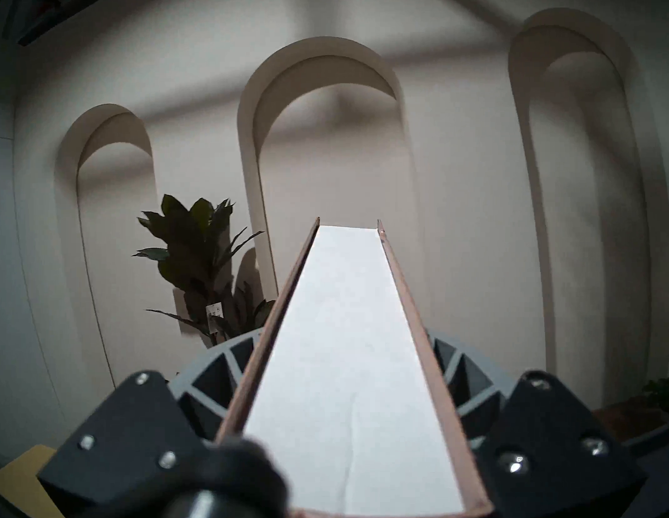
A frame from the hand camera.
From the look of it, the surface at x=67, y=173 is 1.70 metres from the camera.
From where the picture was taken, the surface at x=283, y=202 is about 1.61 metres away.
Of the surface at x=558, y=352 and the surface at x=534, y=246, the more remote from the camera is the surface at x=558, y=352.
In camera coordinates, the surface at x=525, y=112 has a depth of 1.38 metres.
The surface at x=67, y=173 and the surface at x=558, y=352 are 3.10 metres apart.
The distance between the lens and the surface at x=192, y=56 is 1.39 metres.
